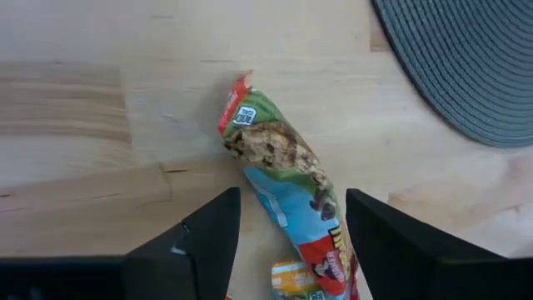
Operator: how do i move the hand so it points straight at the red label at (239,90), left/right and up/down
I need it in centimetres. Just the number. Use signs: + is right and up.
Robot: (-2.3, +4.1)
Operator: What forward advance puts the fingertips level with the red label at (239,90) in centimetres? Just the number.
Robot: 2.1
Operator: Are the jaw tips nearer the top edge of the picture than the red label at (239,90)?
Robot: no
